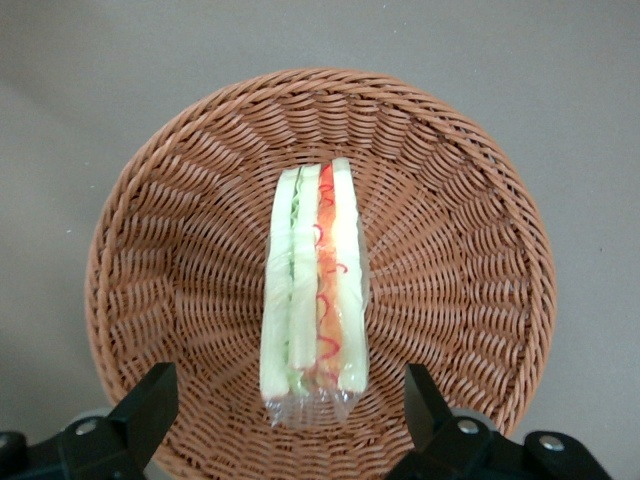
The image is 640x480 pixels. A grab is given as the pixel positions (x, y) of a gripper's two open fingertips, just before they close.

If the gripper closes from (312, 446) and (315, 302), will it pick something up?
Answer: No

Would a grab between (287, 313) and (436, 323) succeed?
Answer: No

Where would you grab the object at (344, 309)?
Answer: [[243, 376], [392, 306]]

